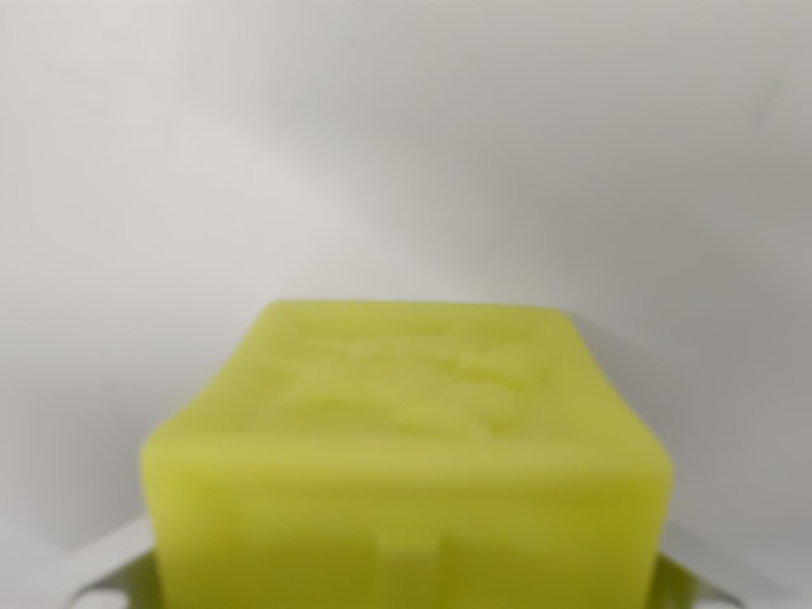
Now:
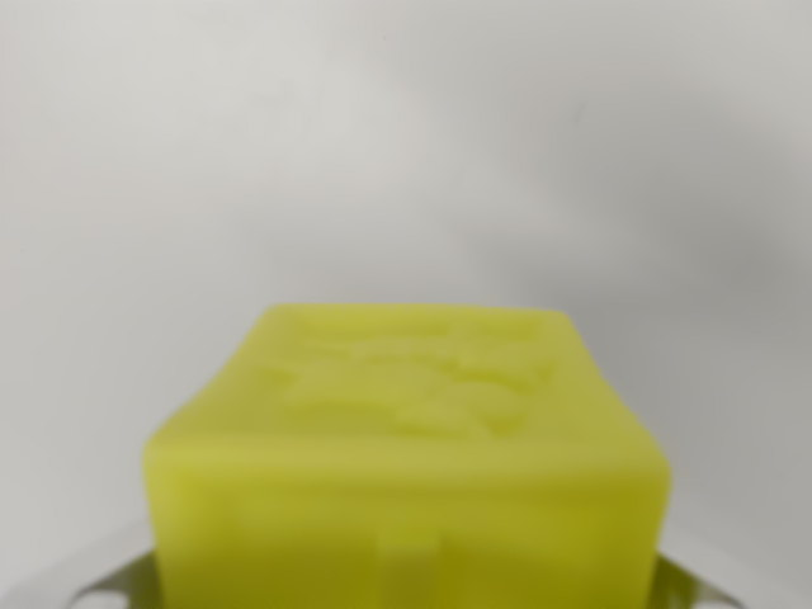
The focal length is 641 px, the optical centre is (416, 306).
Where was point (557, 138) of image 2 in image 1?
[724, 156]
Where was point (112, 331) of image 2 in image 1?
out of view
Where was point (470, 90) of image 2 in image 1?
[535, 50]
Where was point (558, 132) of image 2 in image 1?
[728, 142]
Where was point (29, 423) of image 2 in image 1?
out of view
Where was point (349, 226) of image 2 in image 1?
hidden
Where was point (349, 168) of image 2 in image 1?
[271, 220]
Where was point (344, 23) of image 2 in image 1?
out of view
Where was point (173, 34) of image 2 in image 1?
out of view
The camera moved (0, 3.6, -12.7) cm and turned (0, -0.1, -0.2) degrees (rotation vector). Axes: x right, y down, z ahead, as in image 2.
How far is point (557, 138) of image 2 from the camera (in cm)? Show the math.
Match in image 1: (724, 156)
Lens distortion: small
Corrected for the turn = (724, 156) rotated by (0, 0.1, 0.2) degrees = (726, 157)
Disparity in x = 726 - 557 = 169 px
Pixels from centre = 726 - 416 = 310 px
Depth = (focal length * move right - pixels from centre * move ahead) / disparity = (641 * 0 - 310 * (-12.7)) / 169 = (0 - (-3937)) / 169 = 3937 / 169 = 23.3 cm
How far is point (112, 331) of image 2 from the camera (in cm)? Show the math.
Match in image 1: out of view, so can't triangulate
Depth by eye ~ 25.6 cm
